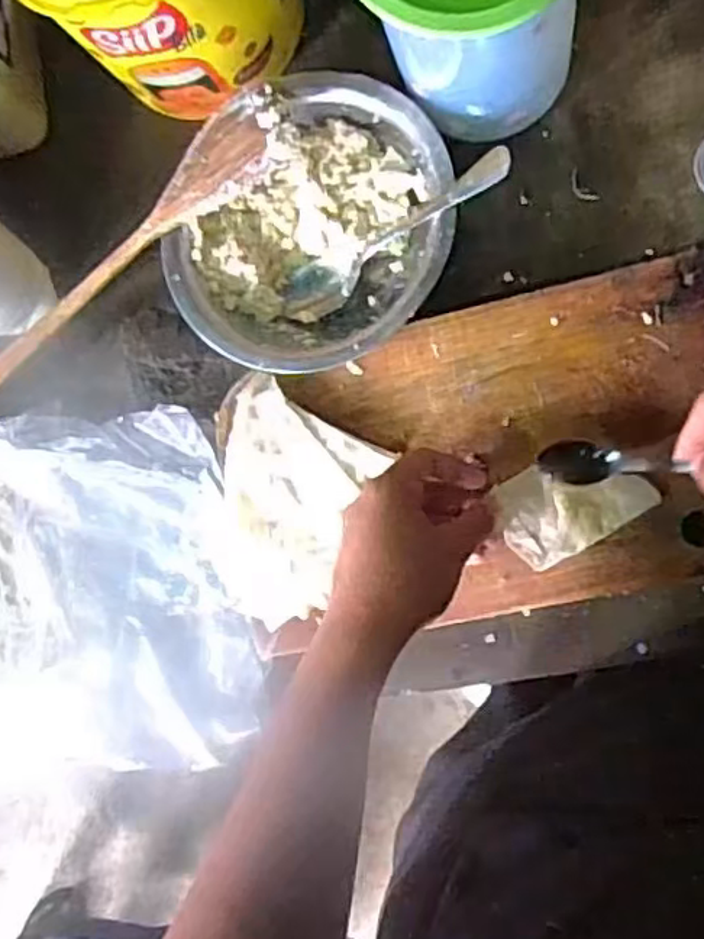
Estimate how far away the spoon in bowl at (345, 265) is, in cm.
52.4
